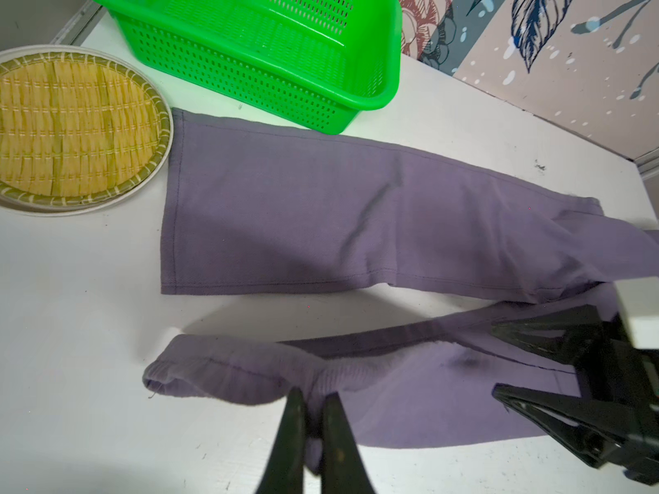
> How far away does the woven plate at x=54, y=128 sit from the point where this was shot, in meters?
Around 0.267 meters
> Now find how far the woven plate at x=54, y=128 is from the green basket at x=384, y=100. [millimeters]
Around 362 millimeters
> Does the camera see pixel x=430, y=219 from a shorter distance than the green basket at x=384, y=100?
Nope
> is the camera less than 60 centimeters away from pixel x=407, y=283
Yep
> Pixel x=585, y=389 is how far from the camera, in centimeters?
Around 25.8 centimeters
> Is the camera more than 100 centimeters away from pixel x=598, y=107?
Nope
